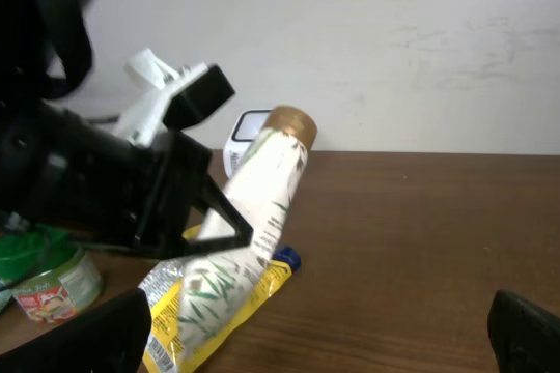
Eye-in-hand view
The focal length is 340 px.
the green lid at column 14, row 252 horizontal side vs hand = Left.
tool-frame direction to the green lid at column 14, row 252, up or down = Down.
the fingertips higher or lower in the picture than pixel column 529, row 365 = Higher.
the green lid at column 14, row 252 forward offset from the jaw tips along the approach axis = 17cm.
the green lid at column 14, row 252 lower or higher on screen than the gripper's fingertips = Higher.
